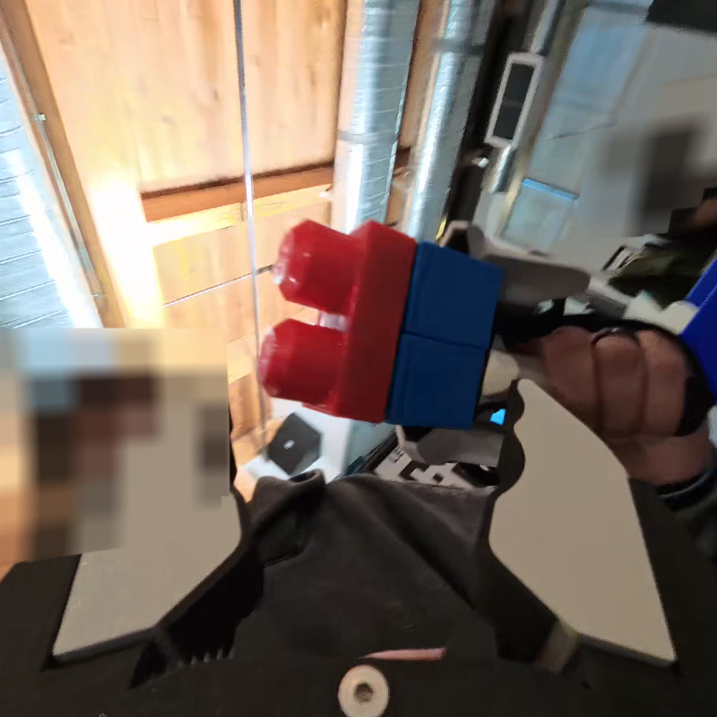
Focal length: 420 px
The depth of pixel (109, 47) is 2.2 meters.
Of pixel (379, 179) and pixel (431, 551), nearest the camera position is pixel (431, 551).
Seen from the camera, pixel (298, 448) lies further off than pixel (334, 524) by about 3.7 meters.
